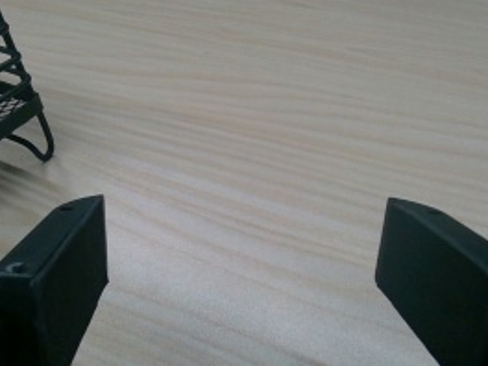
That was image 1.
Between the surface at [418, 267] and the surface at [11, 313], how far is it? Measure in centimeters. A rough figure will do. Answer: About 8 cm, straight-line.
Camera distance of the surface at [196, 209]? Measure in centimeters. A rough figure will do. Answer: Close to 16 cm.
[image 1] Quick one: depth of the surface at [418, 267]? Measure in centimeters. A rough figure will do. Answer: Looks like 9 cm.
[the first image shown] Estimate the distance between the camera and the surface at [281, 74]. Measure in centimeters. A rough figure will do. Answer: Close to 23 cm.
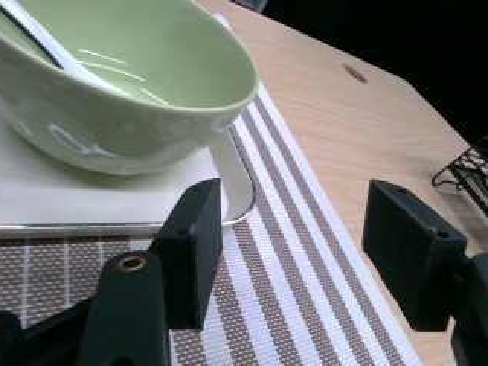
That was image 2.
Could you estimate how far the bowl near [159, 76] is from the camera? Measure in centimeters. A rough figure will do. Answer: Looks like 21 cm.
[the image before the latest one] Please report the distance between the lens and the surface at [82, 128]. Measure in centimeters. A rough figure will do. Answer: Roughly 19 cm.
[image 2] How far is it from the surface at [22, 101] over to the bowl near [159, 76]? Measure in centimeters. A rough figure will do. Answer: 10 cm
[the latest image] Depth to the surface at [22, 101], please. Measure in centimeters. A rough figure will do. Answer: The depth is 12 cm.
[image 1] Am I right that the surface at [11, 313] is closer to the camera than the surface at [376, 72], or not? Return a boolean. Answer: true
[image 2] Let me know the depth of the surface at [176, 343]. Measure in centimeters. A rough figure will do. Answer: The depth is 13 cm.
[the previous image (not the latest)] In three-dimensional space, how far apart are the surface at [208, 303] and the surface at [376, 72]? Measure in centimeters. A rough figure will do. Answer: About 17 cm apart.
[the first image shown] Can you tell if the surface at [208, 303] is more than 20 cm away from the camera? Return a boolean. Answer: false
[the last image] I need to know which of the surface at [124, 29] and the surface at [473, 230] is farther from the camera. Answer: That's the surface at [473, 230].
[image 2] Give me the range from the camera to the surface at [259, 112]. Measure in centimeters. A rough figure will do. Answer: Roughly 29 cm.
